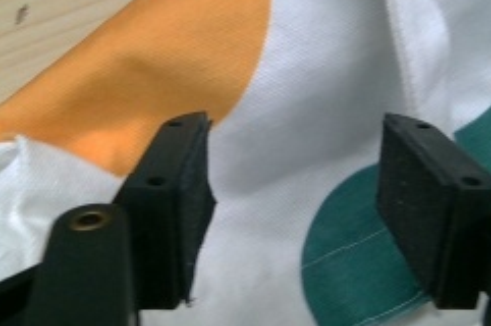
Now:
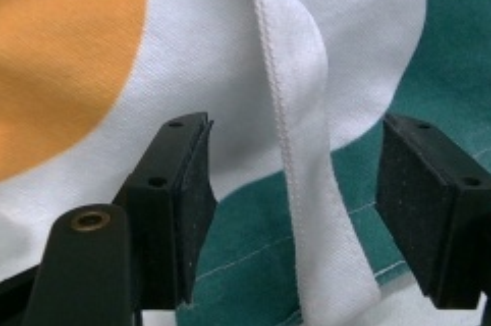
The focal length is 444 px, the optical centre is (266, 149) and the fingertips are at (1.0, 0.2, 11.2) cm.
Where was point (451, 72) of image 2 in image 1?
out of view
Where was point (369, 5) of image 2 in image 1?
out of view
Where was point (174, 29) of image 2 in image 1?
[297, 21]
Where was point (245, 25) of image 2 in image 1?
[364, 13]
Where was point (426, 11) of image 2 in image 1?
out of view
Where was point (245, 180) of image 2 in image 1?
[361, 165]
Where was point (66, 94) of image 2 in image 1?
[200, 86]
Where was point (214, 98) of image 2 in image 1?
[334, 85]
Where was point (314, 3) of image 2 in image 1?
out of view
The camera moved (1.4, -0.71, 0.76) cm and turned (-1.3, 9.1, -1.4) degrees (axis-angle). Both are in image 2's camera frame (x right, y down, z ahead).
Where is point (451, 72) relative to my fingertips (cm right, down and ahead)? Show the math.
Match in image 1: out of view, so can't triangulate
Estimated depth ≈ 16.7 cm
Right of the camera = (x - centre x) · depth / focal length = (451 - 266) · 16.7 / 444 = 7.0 cm
Down from the camera = (y - centre y) · depth / focal length = (72 - 149) · 16.7 / 444 = -2.9 cm
Offset = (right, down, depth) - fingertips = (7.0, -2.9, 16.7) - (1.0, 0.2, 11.2) = (6.0, -3.1, 5.5) cm
Between the fingers? no
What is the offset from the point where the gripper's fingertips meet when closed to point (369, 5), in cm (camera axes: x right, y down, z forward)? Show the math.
Match in image 1: out of view, so can't triangulate
Estimated depth ≈ 14.7 cm
Right of the camera = (x - centre x) · depth / focal length = (369 - 266) · 14.7 / 444 = 3.4 cm
Down from the camera = (y - centre y) · depth / focal length = (5 - 149) · 14.7 / 444 = -4.8 cm
Offset = (right, down, depth) - fingertips = (3.4, -4.8, 14.7) - (1.0, 0.2, 11.2) = (2.4, -5.0, 3.5) cm
Between the fingers? no
